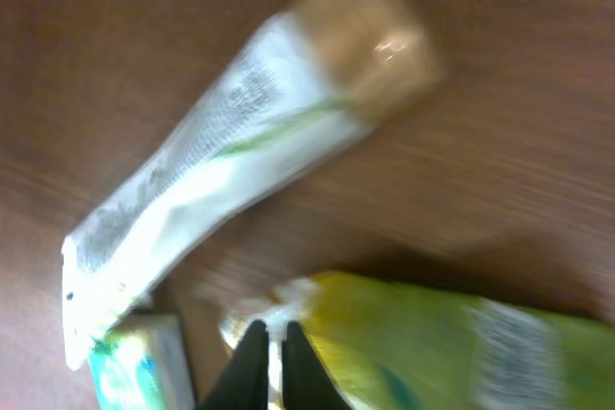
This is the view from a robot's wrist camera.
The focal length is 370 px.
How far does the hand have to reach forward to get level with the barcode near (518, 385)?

15 mm

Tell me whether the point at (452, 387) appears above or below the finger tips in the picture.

below

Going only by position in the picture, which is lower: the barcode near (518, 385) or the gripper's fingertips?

the barcode near (518, 385)

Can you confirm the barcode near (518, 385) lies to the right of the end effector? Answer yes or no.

yes

